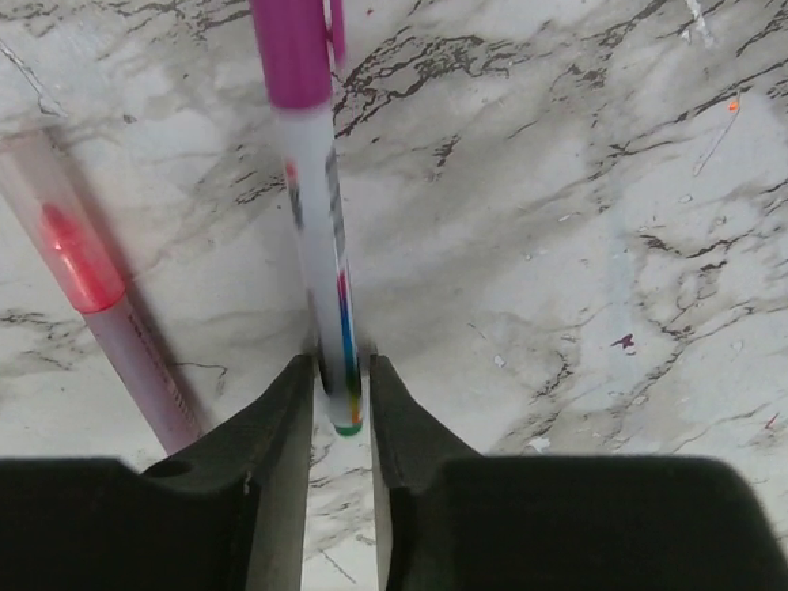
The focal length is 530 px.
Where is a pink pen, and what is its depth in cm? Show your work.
Pixel: (23, 166)
Edges: (72, 305), (119, 275)
Span in pixels = sqrt((119 - 72)**2 + (305 - 275)**2) = 56 px
Actual span ~ 1.2 cm
Depth = focal length * actual span / span in pixels = 530 * 1.2 / 56 = 11.4 cm
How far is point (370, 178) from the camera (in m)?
0.122
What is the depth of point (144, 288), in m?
0.132
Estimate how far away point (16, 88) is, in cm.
10.4
